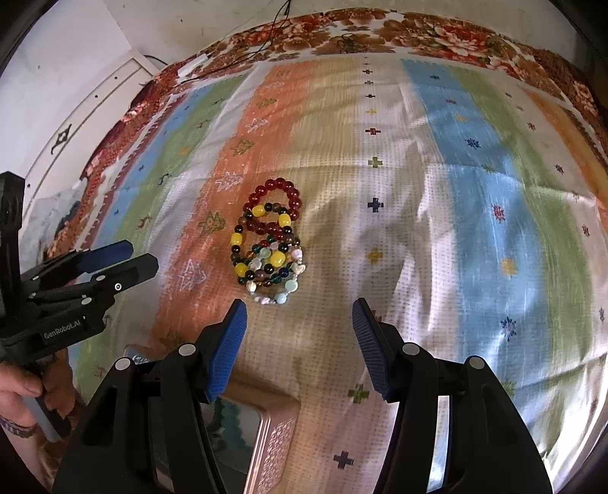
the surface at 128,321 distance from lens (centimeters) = 23
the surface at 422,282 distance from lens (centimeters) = 18
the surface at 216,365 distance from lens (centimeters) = 7
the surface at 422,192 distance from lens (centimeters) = 21
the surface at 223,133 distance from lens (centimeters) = 36
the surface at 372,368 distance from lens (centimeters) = 8
